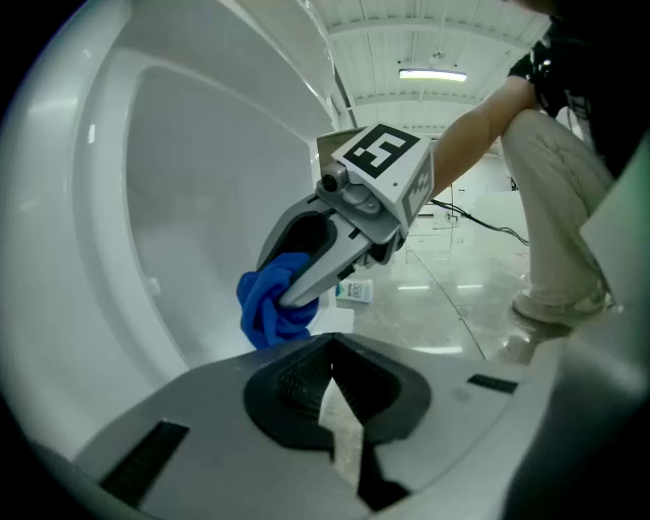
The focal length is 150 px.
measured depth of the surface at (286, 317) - 4.9 inches
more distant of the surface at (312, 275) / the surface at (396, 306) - the surface at (396, 306)
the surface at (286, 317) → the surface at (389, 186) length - 5.2 inches
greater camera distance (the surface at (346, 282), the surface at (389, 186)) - the surface at (346, 282)
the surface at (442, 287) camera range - 16.4 inches
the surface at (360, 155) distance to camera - 4.7 inches
